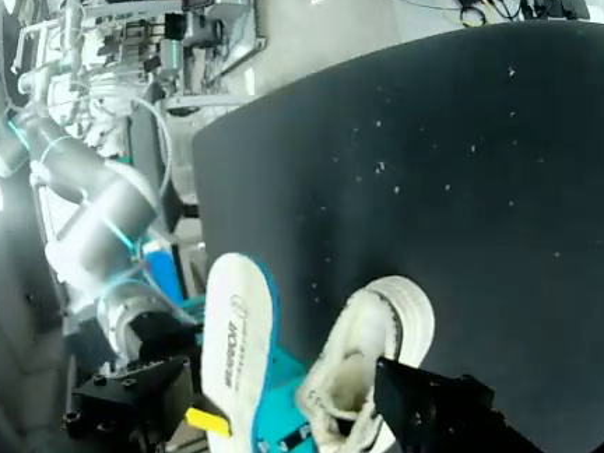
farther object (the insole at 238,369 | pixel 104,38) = pixel 104,38
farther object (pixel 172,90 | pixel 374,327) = pixel 172,90
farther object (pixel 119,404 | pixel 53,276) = pixel 53,276
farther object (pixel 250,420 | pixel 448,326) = pixel 448,326
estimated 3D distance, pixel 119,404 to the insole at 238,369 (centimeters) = 11.4
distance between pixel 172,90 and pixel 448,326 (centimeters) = 333.9
